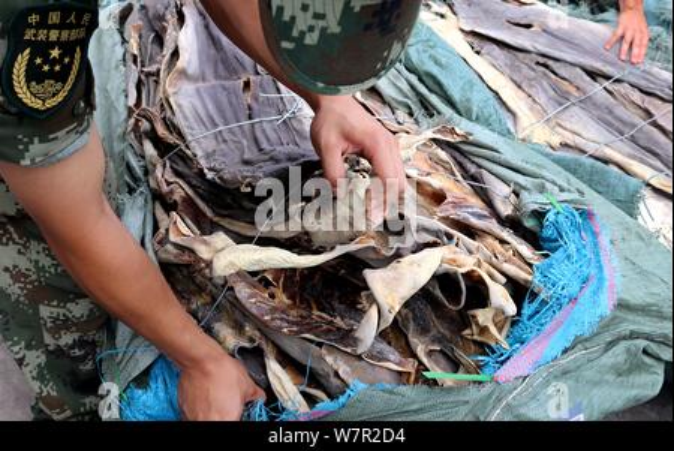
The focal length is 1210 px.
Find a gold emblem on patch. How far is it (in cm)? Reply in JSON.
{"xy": [48, 86], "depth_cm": 109.9}
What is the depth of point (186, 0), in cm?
162.4
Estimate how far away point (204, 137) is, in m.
1.48
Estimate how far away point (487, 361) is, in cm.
138.7
